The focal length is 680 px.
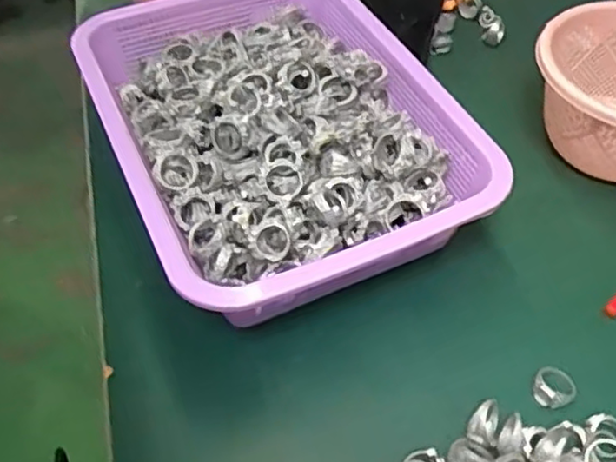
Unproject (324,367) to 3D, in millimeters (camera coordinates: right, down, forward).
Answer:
(11, 86, 428)

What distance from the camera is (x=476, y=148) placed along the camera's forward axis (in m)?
0.444

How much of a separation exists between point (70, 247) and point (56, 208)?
0.406ft

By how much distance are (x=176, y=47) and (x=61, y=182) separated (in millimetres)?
1091

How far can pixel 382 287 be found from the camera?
0.463 meters

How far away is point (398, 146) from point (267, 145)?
87 millimetres

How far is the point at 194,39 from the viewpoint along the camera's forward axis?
0.539 meters

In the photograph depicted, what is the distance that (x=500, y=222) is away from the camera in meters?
0.492

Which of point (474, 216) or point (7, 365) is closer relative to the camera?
point (474, 216)

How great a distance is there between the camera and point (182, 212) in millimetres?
441

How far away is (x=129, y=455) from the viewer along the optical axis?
400mm

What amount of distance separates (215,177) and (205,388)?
0.135 metres

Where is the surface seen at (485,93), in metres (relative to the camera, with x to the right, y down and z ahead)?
(0.159, -0.124, 0.599)

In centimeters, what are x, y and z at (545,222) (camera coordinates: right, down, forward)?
(17.6, -0.6, 49.6)

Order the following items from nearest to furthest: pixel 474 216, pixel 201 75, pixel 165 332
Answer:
pixel 474 216 < pixel 165 332 < pixel 201 75

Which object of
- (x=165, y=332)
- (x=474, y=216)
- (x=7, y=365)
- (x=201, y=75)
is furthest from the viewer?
(x=7, y=365)

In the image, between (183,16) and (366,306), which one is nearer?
(366,306)

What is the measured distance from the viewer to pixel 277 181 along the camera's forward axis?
43.9 cm

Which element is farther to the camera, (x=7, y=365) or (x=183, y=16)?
(x=7, y=365)

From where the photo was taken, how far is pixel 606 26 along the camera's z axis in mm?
538

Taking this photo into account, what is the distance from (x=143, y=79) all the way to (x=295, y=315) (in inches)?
8.59

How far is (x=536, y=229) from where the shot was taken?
1.608ft
